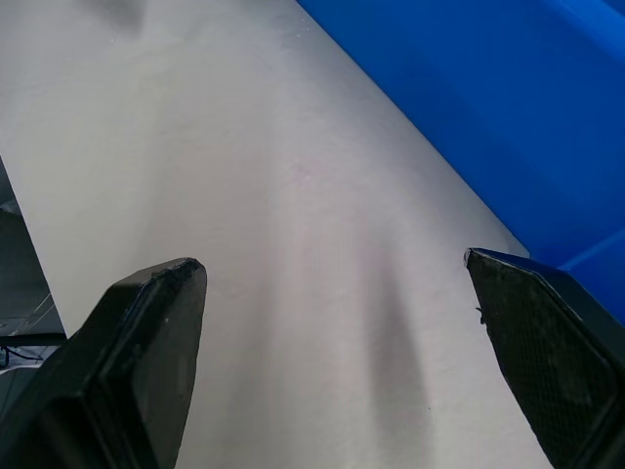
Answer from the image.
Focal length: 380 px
**Of the spot at x=377, y=376 and the spot at x=357, y=115, which lies nearer to the camera?**
The spot at x=377, y=376.

**Is it the spot at x=577, y=231 or the spot at x=82, y=143 that's closer to the camera?**
The spot at x=577, y=231.

**Farther one, the spot at x=424, y=362 or the spot at x=205, y=156?**
The spot at x=205, y=156.

